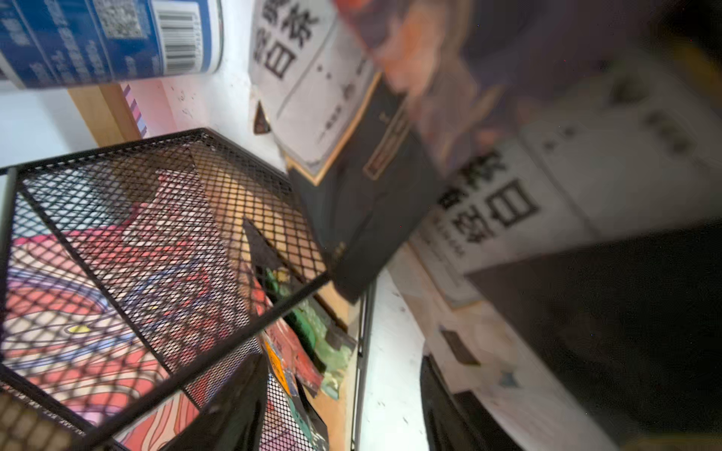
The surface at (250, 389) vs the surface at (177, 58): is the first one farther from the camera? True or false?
False.

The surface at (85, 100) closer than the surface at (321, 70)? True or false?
False.

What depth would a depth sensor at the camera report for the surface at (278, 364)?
Approximately 0.229 m.

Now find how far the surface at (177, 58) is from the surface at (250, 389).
About 0.127 m, straight-line.

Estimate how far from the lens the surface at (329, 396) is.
Depth: 0.165 m.

